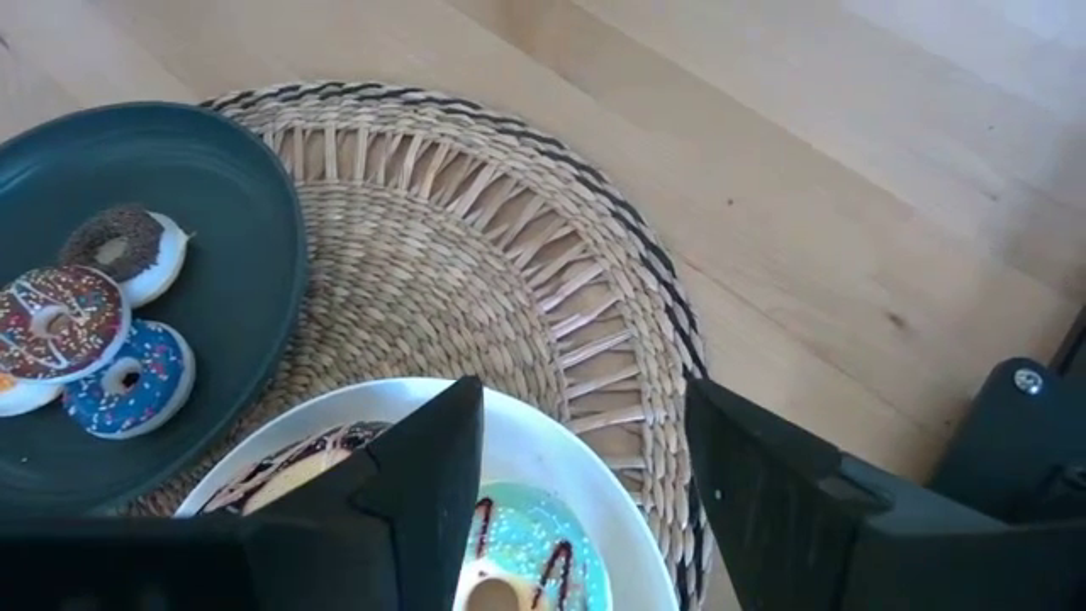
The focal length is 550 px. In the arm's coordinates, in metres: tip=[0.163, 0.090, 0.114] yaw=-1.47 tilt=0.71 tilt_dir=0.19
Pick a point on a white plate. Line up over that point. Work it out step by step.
White plate: at (593, 493)
Going straight down, the gripper lands at: (591, 447)
Offset right in the picture ~ 0.000 m
Offset up in the picture ~ -0.017 m
Picture right, in the arm's axes = (cos(yaw), sin(yaw)) = (cos(-1.47), sin(-1.47)) = (0.101, -0.995)
Picture up, in the arm's axes = (-sin(yaw), cos(yaw)) = (0.995, 0.101)
Move = offset right * picture right + offset up * picture up = 0.000 * (0.101, -0.995) + (-0.017) * (0.995, 0.101) = (-0.017, -0.002) m
Goal = tip + move = (0.163, 0.090) + (-0.017, -0.002) = (0.146, 0.088) m
Length of the move = sqrt((-0.017)**2 + (-0.002)**2) = 0.017 m
Lined up to begin with (within 0.02 m)? 0.017 < 0.02, so yes
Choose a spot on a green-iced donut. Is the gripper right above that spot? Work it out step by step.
Green-iced donut: at (516, 552)
Going straight down, the gripper lands at: (591, 447)
Offset right in the picture ~ -0.026 m
Offset up in the picture ~ -0.036 m
Picture right, in the arm's axes = (cos(yaw), sin(yaw)) = (cos(-1.47), sin(-1.47)) = (0.101, -0.995)
Picture up, in the arm's axes = (-sin(yaw), cos(yaw)) = (0.995, 0.101)
Move = offset right * picture right + offset up * picture up = -0.026 * (0.101, -0.995) + (-0.036) * (0.995, 0.101) = (-0.038, 0.022) m
Goal = tip + move = (0.163, 0.090) + (-0.038, 0.022) = (0.125, 0.112) m
Length of the move = sqrt((-0.038)**2 + 0.022**2) = 0.044 m
Lined up (within 0.02 m)? 0.044 >= 0.02, so no
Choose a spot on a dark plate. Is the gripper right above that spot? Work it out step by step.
Dark plate: at (206, 187)
Going straight down, the gripper lands at: (591, 447)
Offset right in the picture ~ -0.185 m
Offset up in the picture ~ 0.125 m
Picture right, in the arm's axes = (cos(yaw), sin(yaw)) = (cos(-1.47), sin(-1.47)) = (0.101, -0.995)
Picture up, in the arm's axes = (-sin(yaw), cos(yaw)) = (0.995, 0.101)
Move = offset right * picture right + offset up * picture up = -0.185 * (0.101, -0.995) + 0.125 * (0.995, 0.101) = (0.106, 0.197) m
Goal = tip + move = (0.163, 0.090) + (0.106, 0.197) = (0.269, 0.287) m
Length of the move = sqrt(0.106**2 + 0.197**2) = 0.224 m
Lined up (within 0.02 m)? 0.224 >= 0.02, so no
